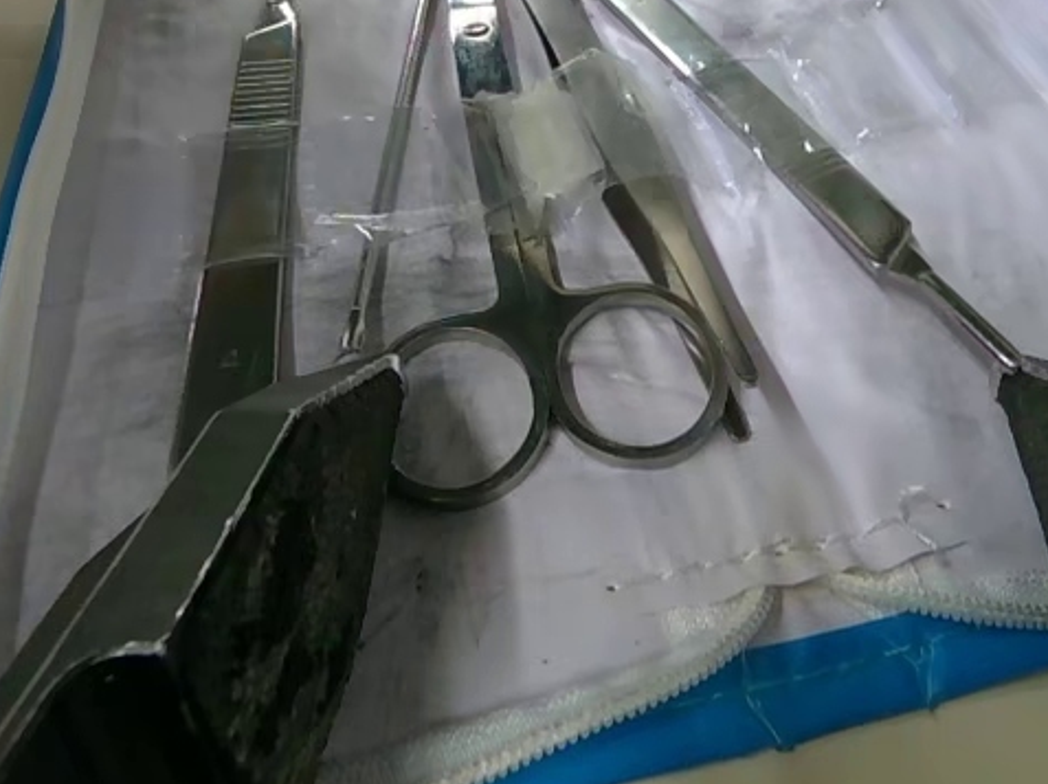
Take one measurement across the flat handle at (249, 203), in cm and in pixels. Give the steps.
Physical span ≈ 1.0 cm
Opposite edges: (217, 199), (293, 209)
Span in pixels = √((293 - 217)² + (209 - 199)²) = 77 px
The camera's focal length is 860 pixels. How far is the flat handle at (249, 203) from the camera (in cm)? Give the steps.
Depth = focal length × physical span / span in pixels = 860 × 1.0 / 77 = 11.2 cm
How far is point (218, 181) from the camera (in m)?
0.116
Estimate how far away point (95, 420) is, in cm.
9.1
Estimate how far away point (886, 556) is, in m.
0.085
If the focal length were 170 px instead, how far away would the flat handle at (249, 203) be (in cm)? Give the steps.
Depth = focal length × physical span / span in pixels = 170 × 1.0 / 77 = 2.2 cm
